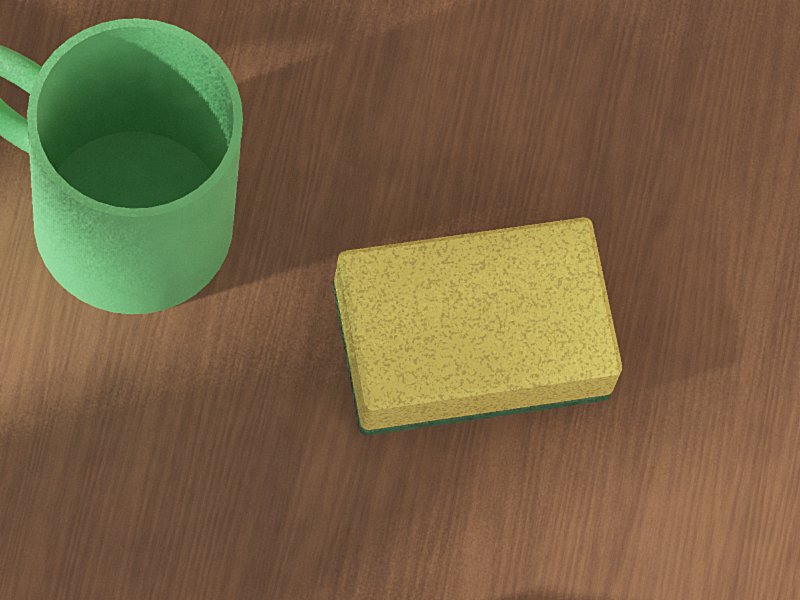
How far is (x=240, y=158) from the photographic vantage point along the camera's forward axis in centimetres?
125.7

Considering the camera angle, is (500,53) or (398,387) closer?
(398,387)

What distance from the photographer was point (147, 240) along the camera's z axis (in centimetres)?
116.5

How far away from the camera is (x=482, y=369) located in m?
1.20

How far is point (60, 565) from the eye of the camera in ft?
3.94

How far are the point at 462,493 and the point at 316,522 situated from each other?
53mm

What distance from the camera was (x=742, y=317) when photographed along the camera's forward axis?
125.1 centimetres

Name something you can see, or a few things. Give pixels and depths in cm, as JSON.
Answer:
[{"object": "sponge", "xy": [476, 326], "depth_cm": 120.8}]

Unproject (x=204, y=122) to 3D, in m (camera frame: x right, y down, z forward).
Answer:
(-0.069, -0.063, 1.217)

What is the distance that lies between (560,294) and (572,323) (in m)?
0.01

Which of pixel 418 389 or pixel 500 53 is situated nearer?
pixel 418 389

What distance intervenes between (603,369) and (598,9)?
0.16 metres

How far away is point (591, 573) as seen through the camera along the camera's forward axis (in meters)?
1.21

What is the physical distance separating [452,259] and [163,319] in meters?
0.11

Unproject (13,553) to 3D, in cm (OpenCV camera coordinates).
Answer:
(-13.4, 8.8, 120.0)

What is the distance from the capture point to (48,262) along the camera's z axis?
123.0 cm

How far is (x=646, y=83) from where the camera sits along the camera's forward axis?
1.28 metres
